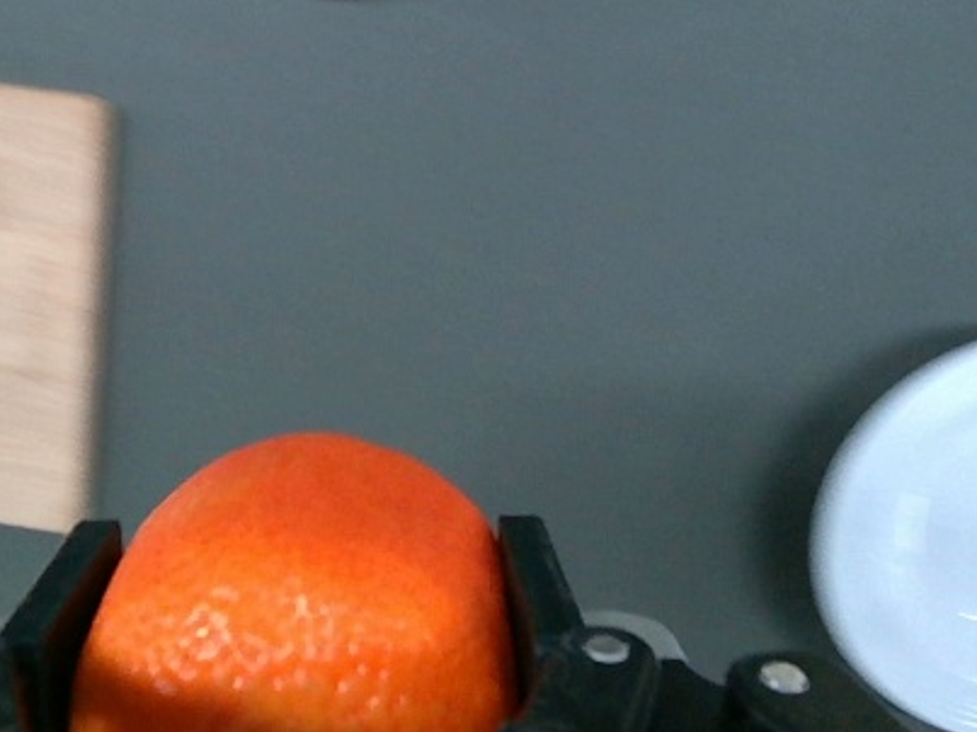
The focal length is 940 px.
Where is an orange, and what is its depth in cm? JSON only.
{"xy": [289, 645], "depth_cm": 12.0}
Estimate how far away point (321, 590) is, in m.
0.125
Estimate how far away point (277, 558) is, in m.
0.128
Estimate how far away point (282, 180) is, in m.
0.481
